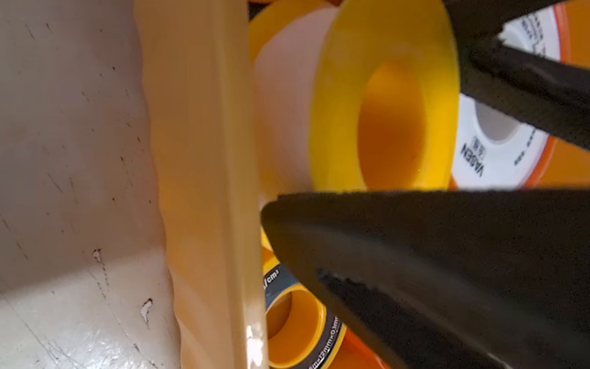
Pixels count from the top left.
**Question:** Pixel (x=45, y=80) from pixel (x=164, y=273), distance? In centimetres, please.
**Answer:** 5.9 centimetres

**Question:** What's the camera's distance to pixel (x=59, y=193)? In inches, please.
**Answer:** 4.5 inches

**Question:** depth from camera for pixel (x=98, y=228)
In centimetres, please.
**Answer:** 12.1 centimetres

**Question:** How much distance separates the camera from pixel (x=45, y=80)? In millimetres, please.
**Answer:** 110 millimetres

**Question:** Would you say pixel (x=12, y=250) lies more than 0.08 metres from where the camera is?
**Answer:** yes

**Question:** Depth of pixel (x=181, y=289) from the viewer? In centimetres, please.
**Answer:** 12.5 centimetres

